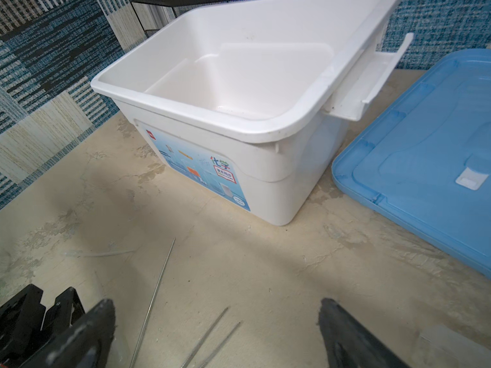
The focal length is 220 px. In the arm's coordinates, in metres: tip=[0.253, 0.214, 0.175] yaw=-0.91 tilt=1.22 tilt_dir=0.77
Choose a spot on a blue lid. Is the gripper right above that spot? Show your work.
Blue lid: at (434, 166)
Going straight down, the gripper lands at: (263, 361)
Gap right in the picture ≈ 0.236 m
Gap up in the picture ≈ 0.169 m
Picture right, in the arm's axes = (cos(yaw), sin(yaw)) = (cos(-0.91), sin(-0.91)) = (0.614, -0.790)
Picture up, in the arm's axes = (-sin(yaw), cos(yaw)) = (0.790, 0.614)
Move = gap right × picture right + gap up × picture up = 0.236 × (0.614, -0.790) + 0.169 × (0.790, 0.614) = (0.278, -0.083) m
Target = tip + move = (0.253, 0.214) + (0.278, -0.083) = (0.531, 0.131) m
Length of the move = √(0.278² + (-0.083)²) = 0.290 m
Lined up (within 0.02 m)? 0.290 ≥ 0.02, so no
